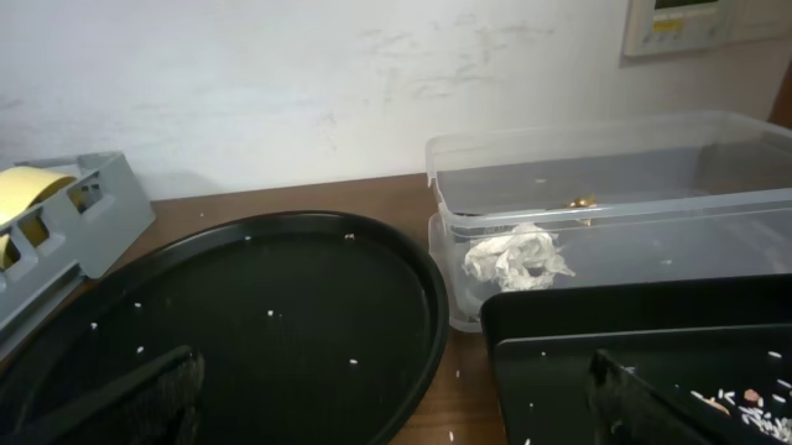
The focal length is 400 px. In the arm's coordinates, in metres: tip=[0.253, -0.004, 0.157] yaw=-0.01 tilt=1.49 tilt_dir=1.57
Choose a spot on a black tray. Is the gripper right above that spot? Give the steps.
Black tray: pixel (298, 294)
Where the gripper would land: below the image
Error right in the image ≈ -0.110 m
Error up in the image ≈ 0.238 m
Image right, in the arm's axes = (cos(yaw), sin(yaw)) = (cos(-0.01), sin(-0.01)) = (1.000, -0.010)
Image up, in the arm's axes = (-sin(yaw), cos(yaw)) = (0.010, 1.000)
Move = error right · image right + error up · image up = -0.110 · (1.000, -0.010) + 0.238 · (0.010, 1.000) = (-0.108, 0.239) m
Goal = tip + move = (0.253, -0.004) + (-0.108, 0.239) = (0.145, 0.235) m
Distance to move = √((-0.108)² + 0.239²) = 0.262 m
Lined up (within 0.02 m)? 0.262 ≥ 0.02, so no
